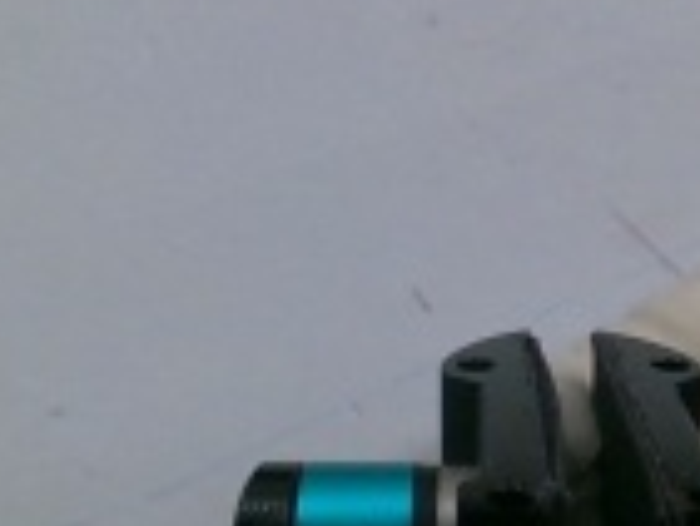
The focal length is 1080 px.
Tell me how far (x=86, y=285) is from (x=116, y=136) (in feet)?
0.109

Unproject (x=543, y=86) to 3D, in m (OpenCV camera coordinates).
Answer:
(0.039, -0.035, 0.216)

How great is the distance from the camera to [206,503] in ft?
0.504

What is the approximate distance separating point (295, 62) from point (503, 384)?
133 millimetres

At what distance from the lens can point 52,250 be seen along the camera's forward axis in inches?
7.11

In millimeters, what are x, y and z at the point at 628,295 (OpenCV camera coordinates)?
(48, 6, 184)

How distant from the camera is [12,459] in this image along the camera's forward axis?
156 mm

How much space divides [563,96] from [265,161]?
62mm

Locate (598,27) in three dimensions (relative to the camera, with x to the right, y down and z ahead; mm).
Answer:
(53, -49, 230)

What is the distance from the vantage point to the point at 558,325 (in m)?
0.178

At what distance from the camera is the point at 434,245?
0.615ft

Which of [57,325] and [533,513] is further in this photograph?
[57,325]

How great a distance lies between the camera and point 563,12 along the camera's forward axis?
0.232 metres

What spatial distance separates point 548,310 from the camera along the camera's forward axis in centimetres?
18.0

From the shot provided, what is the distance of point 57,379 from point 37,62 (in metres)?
0.070

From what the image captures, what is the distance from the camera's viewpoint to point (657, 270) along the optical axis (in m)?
0.188

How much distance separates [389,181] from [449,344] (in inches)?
1.44

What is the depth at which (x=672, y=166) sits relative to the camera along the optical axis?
0.205 meters

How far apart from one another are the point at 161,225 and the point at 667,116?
10.2 centimetres
